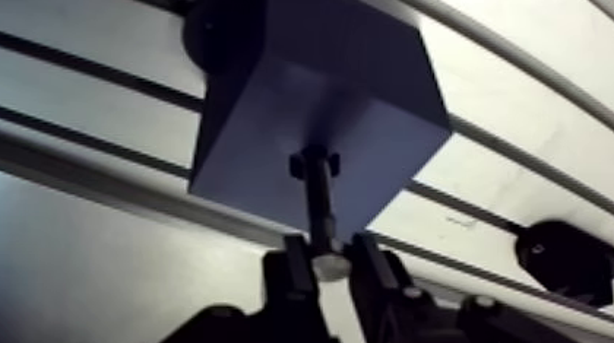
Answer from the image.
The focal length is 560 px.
The extra depth of point (459, 140) over point (372, 253) is 131 mm.
Between point (296, 102) and point (143, 117), the distance is 122 mm.
Measured point to point, point (291, 251) and point (603, 15) are 191 mm apart.
The vector from point (220, 116) to point (372, 253) has a length of 77 mm.
